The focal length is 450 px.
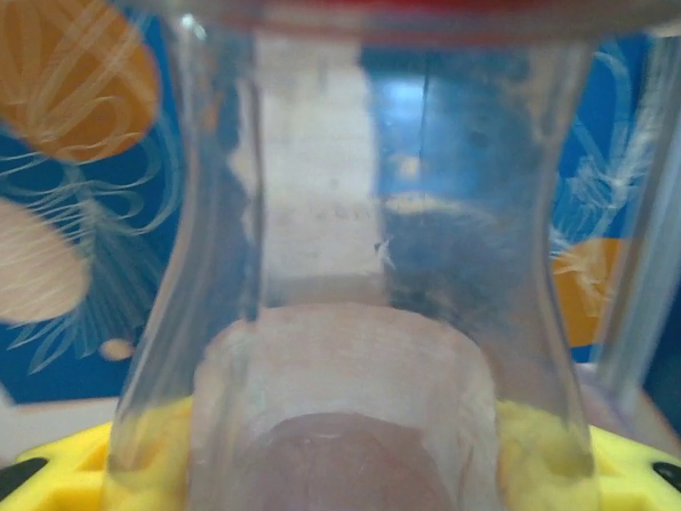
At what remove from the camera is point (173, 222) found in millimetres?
468

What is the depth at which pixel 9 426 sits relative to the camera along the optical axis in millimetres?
647

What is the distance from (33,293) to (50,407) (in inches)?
8.11

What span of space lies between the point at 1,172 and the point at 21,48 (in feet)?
0.417

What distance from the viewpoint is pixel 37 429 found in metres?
0.650

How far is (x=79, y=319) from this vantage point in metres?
0.540

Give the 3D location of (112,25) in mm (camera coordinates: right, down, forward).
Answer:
(-190, -192, 370)

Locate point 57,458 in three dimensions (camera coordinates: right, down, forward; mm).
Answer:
(-41, 29, 64)

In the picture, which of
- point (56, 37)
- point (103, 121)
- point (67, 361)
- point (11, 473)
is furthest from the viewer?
point (67, 361)

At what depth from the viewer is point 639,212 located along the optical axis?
45.2cm

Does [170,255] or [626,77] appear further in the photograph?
[170,255]

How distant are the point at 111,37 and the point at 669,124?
0.494 m

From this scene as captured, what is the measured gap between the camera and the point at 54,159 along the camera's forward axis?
43.1 centimetres

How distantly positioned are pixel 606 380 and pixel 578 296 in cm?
12.9

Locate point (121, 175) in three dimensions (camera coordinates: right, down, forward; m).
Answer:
(-0.216, -0.079, 0.440)

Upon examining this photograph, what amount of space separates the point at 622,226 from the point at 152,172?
483 mm

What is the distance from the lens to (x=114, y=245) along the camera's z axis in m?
0.483

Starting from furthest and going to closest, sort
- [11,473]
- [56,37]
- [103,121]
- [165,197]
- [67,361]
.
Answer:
[67,361]
[165,197]
[103,121]
[56,37]
[11,473]

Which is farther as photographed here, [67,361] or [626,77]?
[67,361]

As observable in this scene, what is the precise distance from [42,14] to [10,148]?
0.437ft

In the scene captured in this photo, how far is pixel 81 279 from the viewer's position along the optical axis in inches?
19.99

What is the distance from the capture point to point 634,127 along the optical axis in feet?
1.348

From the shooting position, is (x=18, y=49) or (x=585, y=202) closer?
(x=18, y=49)
